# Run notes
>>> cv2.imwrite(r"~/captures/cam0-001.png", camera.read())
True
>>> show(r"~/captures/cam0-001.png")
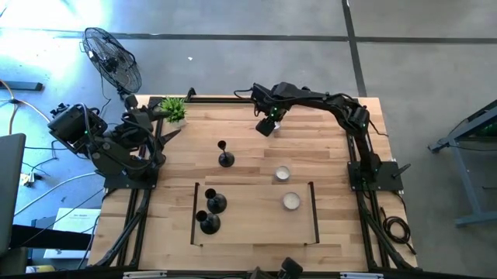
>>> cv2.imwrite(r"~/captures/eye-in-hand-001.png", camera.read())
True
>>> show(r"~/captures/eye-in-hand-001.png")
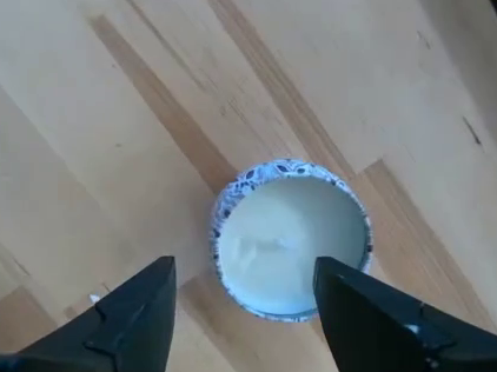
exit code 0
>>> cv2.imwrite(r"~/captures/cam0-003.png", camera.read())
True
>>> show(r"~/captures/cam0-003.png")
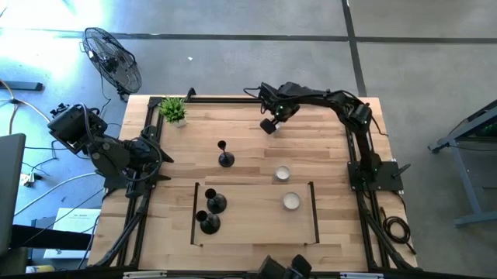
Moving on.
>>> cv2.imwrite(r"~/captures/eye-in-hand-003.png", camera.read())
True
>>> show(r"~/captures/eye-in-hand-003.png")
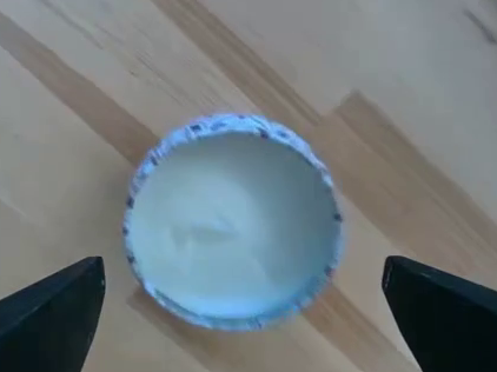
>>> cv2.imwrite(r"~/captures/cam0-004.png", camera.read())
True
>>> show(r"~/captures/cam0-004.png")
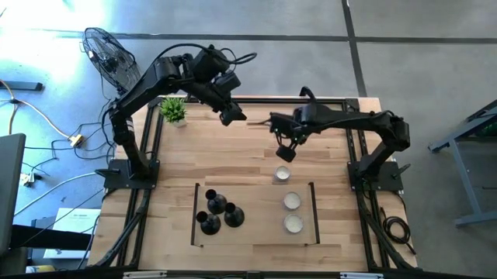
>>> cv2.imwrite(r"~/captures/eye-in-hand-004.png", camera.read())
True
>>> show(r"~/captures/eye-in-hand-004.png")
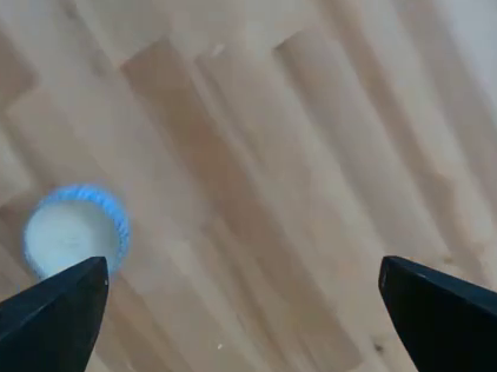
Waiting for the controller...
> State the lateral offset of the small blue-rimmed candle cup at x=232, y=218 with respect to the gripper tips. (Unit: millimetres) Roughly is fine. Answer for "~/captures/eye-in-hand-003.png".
It's 6 mm left.
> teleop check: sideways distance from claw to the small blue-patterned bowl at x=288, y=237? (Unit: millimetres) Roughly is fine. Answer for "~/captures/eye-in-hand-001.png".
18 mm right to line up with the small blue-patterned bowl at x=288, y=237.
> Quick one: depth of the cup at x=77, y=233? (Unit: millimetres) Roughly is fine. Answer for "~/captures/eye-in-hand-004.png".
Looks like 235 mm.
